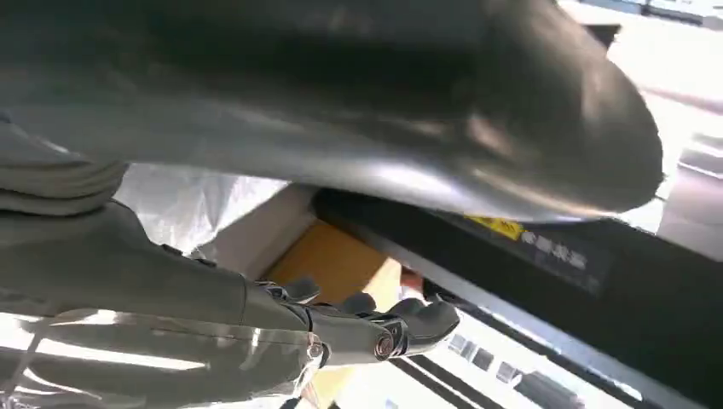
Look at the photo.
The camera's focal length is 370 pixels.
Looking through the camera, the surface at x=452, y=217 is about 447 millimeters away.
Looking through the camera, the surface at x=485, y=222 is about 440 millimeters away.
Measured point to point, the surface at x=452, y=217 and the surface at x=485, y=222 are 39 millimeters apart.
